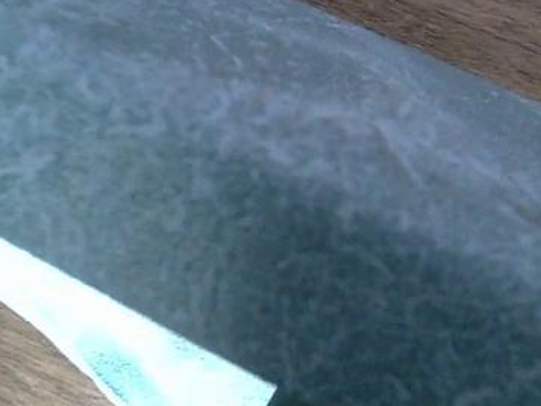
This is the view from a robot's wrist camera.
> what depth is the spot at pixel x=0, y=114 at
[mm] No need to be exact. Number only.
43
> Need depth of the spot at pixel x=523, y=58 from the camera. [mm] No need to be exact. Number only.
105
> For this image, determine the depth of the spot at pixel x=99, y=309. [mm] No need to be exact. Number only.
142
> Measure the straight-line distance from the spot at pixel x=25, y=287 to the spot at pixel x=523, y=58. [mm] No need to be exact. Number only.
122
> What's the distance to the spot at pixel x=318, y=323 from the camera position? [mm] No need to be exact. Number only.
39
